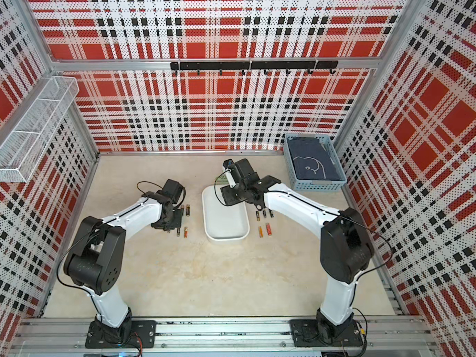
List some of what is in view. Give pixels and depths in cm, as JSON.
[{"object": "white wire mesh shelf", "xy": [14, 159], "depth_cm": 69.7}, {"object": "black hook rail", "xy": [287, 65], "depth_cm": 90.3}, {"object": "aluminium base rail", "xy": [181, 346], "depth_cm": 74.2}, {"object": "dark blue cloth in basket", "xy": [311, 159], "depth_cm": 109.6}]
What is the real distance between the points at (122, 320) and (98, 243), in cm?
25.7
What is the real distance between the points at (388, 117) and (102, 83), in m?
1.081
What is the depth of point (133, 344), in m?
0.729
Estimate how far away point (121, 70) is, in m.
0.954
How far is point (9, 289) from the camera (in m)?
0.731
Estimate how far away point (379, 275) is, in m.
0.881
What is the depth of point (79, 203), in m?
1.111
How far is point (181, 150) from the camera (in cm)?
129.6
